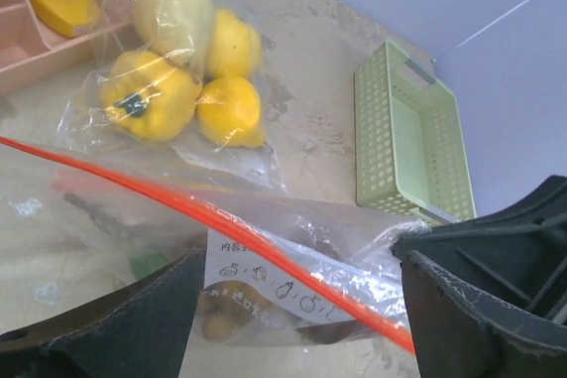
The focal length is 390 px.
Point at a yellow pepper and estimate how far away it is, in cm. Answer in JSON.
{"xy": [149, 94], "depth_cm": 32.6}
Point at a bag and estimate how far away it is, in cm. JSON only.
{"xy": [342, 296], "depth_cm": 18.0}
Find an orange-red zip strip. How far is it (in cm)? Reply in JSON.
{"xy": [380, 320], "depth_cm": 18.3}
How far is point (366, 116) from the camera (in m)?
0.61
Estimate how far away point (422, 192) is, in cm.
70.2
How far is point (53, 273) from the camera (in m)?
0.29
